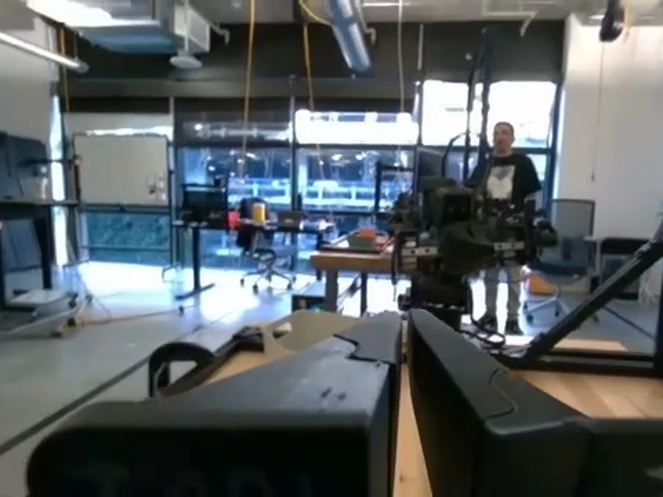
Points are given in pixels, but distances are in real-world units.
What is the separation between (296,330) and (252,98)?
4529mm

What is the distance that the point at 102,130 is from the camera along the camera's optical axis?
5079 mm

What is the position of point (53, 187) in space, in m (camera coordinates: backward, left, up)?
(-4.410, 2.646, 0.584)

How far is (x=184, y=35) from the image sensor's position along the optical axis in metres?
4.56

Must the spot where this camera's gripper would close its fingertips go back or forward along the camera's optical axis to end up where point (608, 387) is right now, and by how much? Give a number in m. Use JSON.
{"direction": "forward", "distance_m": 0.544}

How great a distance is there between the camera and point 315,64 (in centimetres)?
474.8

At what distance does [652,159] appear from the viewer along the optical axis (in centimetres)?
377.7

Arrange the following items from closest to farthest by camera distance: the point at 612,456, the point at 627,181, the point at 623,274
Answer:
1. the point at 612,456
2. the point at 623,274
3. the point at 627,181

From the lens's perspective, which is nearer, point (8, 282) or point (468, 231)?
point (468, 231)

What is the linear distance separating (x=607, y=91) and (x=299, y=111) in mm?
2965

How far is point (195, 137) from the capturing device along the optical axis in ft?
16.30

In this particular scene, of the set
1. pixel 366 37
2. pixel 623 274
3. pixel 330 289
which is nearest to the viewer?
pixel 623 274

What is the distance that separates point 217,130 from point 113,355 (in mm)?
2744

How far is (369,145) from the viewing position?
4.64 meters

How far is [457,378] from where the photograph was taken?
0.224 ft

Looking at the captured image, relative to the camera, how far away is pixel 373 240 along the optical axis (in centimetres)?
227.0

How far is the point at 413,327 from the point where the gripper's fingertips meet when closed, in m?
0.02

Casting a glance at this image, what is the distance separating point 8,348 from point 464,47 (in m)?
4.64

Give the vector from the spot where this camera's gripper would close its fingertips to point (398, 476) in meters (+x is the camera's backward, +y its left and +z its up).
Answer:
(-0.337, -0.051, -0.212)

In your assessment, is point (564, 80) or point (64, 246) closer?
point (564, 80)

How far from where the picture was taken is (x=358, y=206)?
4.66 meters

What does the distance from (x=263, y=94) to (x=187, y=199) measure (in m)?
1.40

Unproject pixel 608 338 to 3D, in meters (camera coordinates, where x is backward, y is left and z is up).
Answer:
(-3.289, -2.130, -0.697)

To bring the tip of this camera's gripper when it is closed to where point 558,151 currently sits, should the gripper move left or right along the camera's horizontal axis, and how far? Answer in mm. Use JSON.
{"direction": "right", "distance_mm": 2065}

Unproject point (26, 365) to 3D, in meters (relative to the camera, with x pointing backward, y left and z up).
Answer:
(-2.885, 1.898, -0.730)

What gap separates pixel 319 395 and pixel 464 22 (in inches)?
201.37
